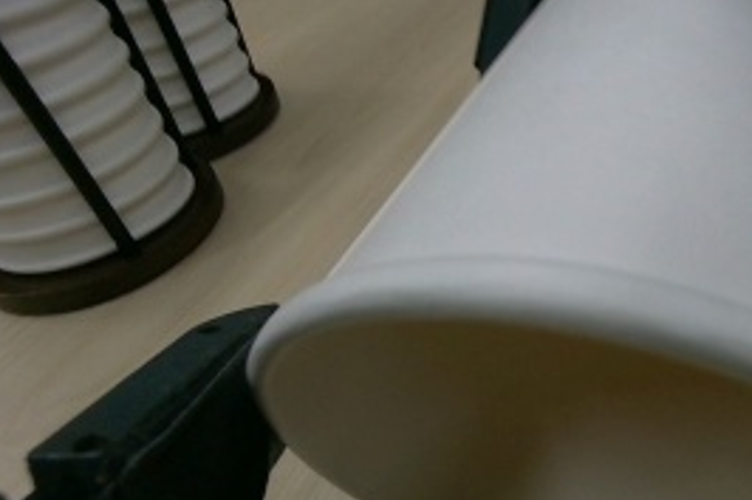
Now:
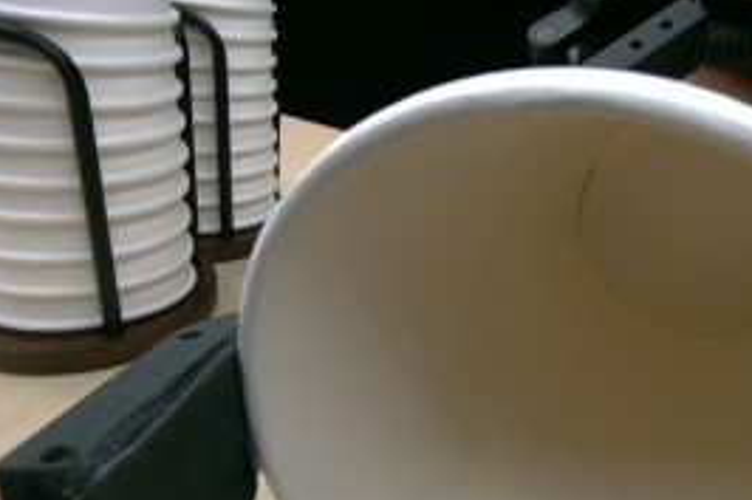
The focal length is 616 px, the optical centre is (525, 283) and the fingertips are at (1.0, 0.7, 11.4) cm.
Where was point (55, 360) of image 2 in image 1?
[90, 291]
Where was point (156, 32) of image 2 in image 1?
out of view
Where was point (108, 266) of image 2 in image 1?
[95, 191]
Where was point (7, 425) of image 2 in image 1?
[67, 361]
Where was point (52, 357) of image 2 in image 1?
[86, 289]
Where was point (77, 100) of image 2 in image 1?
out of view
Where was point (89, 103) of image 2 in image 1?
out of view
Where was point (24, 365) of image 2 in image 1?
[65, 303]
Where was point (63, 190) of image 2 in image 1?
[9, 123]
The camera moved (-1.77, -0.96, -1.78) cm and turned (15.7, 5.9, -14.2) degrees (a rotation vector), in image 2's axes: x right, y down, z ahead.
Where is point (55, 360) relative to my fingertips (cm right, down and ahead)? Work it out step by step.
Match in image 1: (90, 291)
Lens distortion: small
Corrected for the turn = (90, 291) rotated by (-15.7, -5.9, 14.2) degrees = (-31, 342)
Disparity in x = -31 - 55 = -86 px
Pixels from centre = -31 - 525 = -556 px
Depth = (focal length * move right - pixels from centre * move ahead) / disparity = (616 * (-1.77) - (-556) * (-1.78)) / (-86) = (-1090.32 - 989.68) / (-86) = -2080 / (-86) = 24.2 cm
Right of the camera ~ -18.7 cm
Down from the camera ~ 3.1 cm
Offset = (right, down, depth) - fingertips = (-18.7, 3.1, 24.2) - (1.0, 0.7, 11.4) = (-19.7, 2.4, 12.8) cm
Between the fingers? no
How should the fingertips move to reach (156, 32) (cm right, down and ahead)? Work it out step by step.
Match in image 1: out of view, so can't triangulate
Depth by eye ~ 23.0 cm
Right of the camera ~ -13.9 cm
Down from the camera ~ -9.5 cm
Offset = (right, down, depth) - fingertips = (-13.9, -9.5, 23.0) - (1.0, 0.7, 11.4) = (-14.9, -10.2, 11.6) cm
Between the fingers? no
